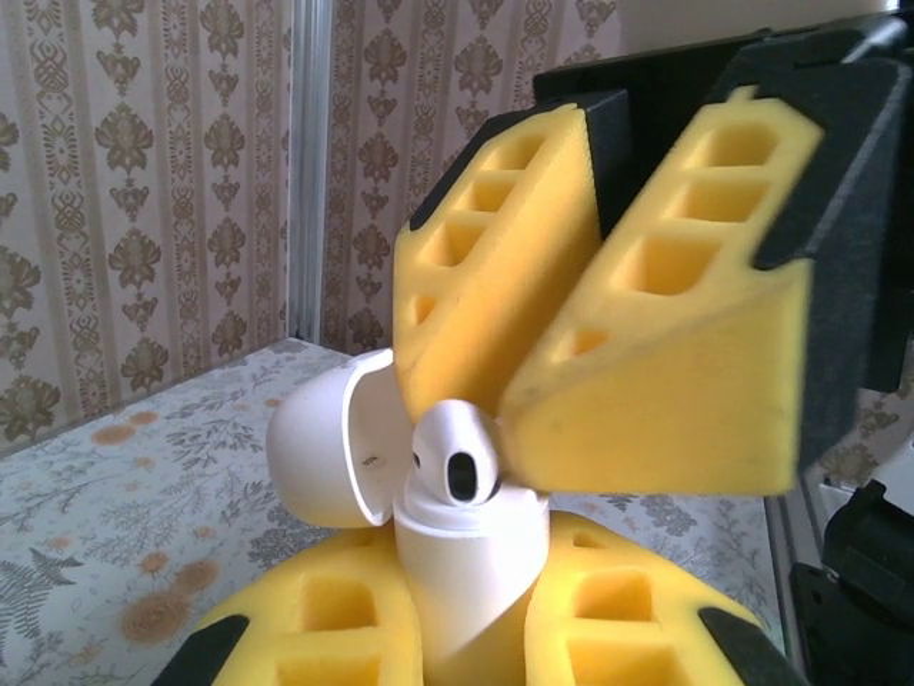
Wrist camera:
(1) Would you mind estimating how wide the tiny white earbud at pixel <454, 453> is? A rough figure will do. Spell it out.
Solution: One centimetre
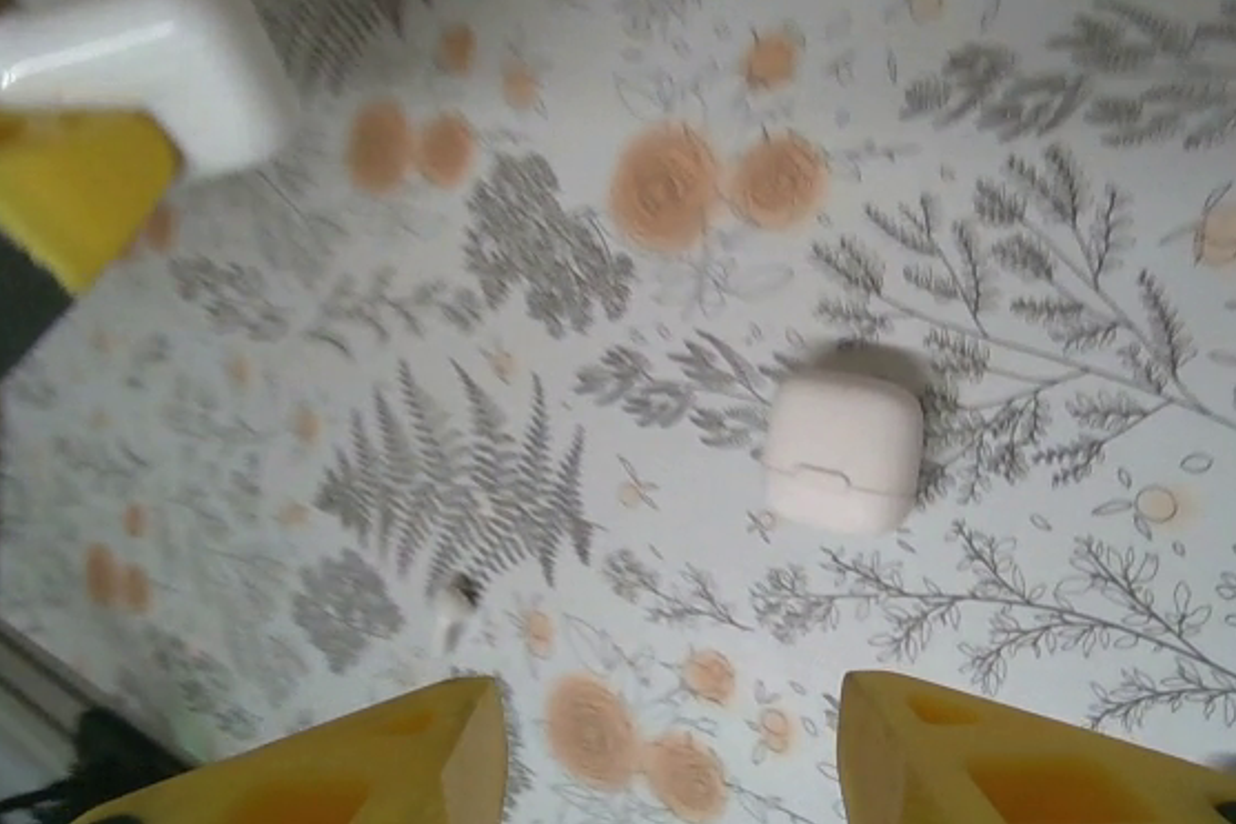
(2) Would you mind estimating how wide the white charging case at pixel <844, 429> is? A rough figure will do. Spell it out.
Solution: Four centimetres
